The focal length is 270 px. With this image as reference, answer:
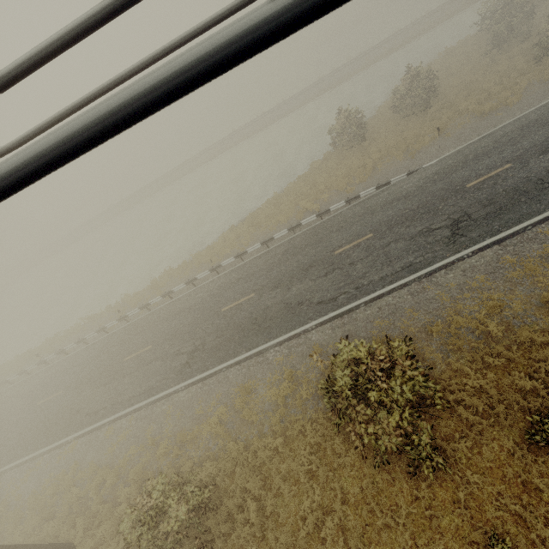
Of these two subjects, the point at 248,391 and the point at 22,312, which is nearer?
the point at 248,391

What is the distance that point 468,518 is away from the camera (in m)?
7.08

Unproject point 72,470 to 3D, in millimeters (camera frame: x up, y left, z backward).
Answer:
(-9757, 10056, -13664)

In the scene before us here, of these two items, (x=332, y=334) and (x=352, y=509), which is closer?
(x=352, y=509)

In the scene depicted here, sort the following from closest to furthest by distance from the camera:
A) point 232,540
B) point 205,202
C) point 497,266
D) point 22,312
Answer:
1. point 232,540
2. point 497,266
3. point 205,202
4. point 22,312

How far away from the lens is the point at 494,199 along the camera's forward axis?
504 inches

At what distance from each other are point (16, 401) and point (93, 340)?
6537mm

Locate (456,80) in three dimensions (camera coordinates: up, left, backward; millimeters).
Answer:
(15649, -14682, -22109)

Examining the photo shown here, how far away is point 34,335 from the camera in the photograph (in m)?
29.0

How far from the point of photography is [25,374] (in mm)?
22953

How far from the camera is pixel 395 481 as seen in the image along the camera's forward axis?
8.25 m

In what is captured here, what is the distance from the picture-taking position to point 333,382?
7887 mm

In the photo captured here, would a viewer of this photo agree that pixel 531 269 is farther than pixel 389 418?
Yes

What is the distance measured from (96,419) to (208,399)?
7.45 meters

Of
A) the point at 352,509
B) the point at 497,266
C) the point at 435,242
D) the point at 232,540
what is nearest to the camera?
the point at 352,509

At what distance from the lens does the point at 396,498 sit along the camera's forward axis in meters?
7.99

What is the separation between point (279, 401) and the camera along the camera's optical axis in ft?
36.5

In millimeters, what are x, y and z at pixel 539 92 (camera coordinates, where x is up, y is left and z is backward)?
(11196, -16306, -16859)

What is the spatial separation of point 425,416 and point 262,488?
6155mm

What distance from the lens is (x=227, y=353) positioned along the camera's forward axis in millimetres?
14078
